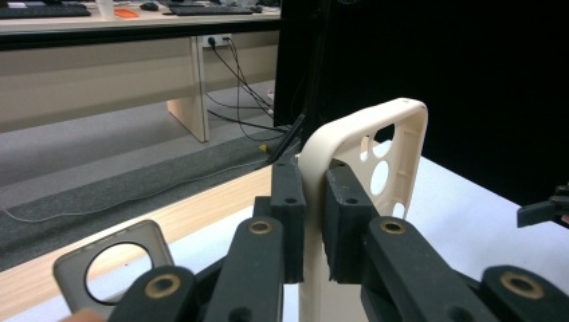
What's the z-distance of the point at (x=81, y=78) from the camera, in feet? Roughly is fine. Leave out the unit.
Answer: 4
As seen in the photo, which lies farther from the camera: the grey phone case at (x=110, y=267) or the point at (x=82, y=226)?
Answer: point at (x=82, y=226)
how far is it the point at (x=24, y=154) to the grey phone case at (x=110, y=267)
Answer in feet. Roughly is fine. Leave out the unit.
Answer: 6
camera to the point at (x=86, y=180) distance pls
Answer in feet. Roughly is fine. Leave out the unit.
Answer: 5
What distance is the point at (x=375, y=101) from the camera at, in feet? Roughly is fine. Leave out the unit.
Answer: 4
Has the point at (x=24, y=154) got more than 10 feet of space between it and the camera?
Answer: no
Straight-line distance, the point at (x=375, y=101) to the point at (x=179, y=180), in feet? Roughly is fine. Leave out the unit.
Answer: 4
